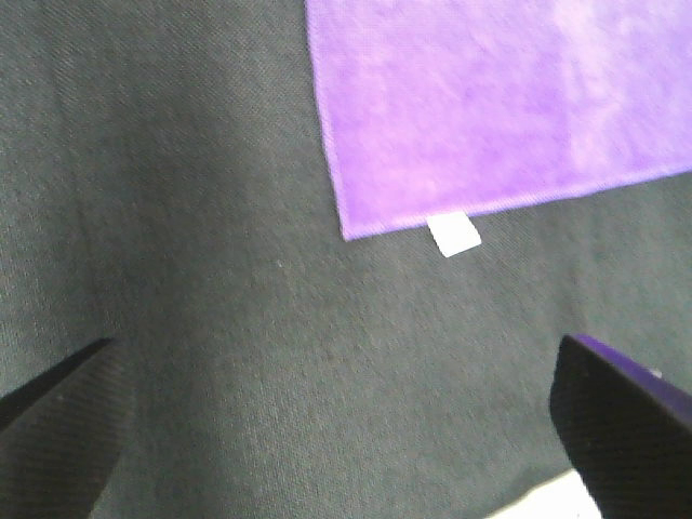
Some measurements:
Point (78, 398) lies at roughly 10 centimeters from the camera.
The camera's distance to point (223, 455) comes out to 23 centimeters.
Along the camera's viewing axis, point (678, 262) is 35 centimeters out.
Point (80, 322) lies at a distance from point (211, 274) of about 5 centimeters.
